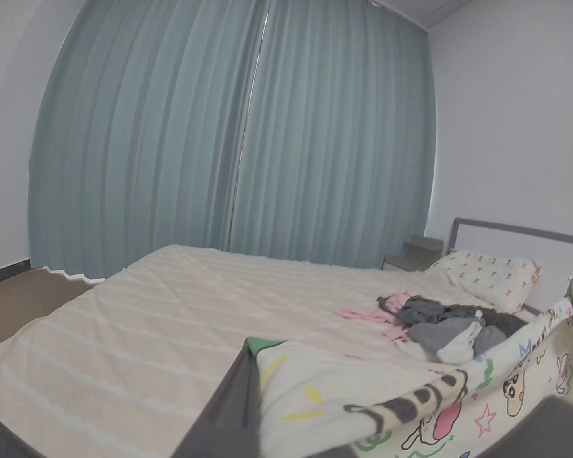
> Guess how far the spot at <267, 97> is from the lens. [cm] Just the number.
126.7
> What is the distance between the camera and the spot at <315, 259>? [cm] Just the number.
151.1
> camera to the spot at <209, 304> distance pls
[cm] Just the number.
51.8
